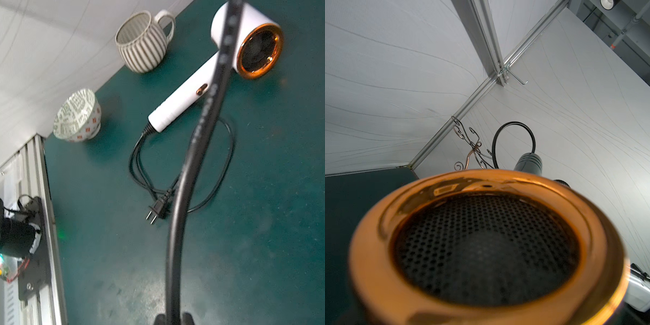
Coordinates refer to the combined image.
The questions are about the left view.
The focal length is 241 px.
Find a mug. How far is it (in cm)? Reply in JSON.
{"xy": [143, 42], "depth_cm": 49.2}
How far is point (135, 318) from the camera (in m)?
0.34
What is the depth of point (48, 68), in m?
0.58
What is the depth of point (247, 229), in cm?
31.4
